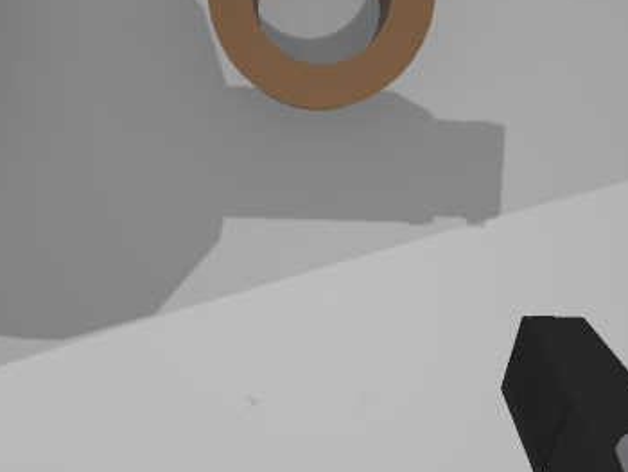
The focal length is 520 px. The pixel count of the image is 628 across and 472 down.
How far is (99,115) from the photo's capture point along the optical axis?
0.450ft

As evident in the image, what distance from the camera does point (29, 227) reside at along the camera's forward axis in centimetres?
14.3

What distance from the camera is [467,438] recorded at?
16.0 centimetres

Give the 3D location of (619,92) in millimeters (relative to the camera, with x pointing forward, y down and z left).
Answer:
(139, -39, -83)

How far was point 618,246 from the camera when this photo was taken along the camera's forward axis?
14.8 cm

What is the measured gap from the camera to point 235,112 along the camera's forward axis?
0.14m

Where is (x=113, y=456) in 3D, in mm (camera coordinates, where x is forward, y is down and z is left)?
(159, 66, 60)

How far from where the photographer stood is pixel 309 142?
0.14 m

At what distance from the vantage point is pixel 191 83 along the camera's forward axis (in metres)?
0.14

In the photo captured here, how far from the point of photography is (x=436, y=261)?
0.15m

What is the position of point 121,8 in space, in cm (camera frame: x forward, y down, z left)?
(13.1, -6.0, 5.1)

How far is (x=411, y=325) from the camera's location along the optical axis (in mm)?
152
